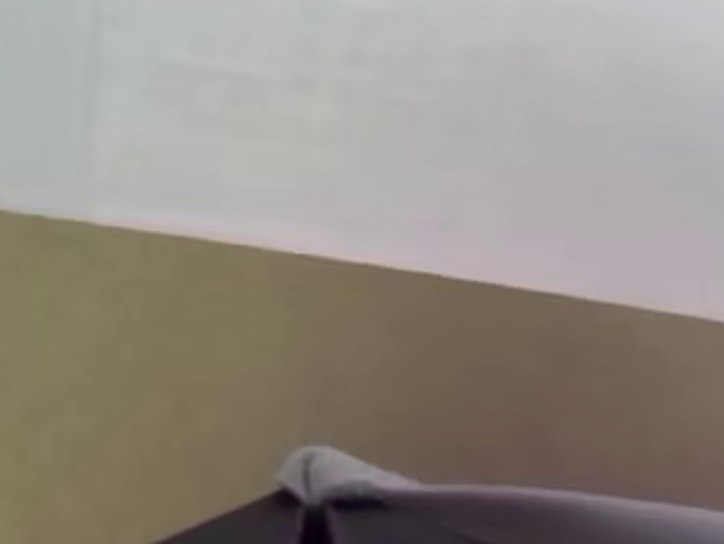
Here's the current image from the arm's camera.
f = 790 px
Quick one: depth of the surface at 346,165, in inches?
12.6 inches

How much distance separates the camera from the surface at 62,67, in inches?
10.9 inches

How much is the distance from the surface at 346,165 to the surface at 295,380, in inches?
3.8 inches

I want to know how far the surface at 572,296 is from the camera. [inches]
13.5 inches

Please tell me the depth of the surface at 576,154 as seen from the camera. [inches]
12.9 inches

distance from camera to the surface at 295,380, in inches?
10.6 inches

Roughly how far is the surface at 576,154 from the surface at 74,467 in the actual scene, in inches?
9.2 inches

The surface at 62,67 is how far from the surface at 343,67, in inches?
4.2 inches

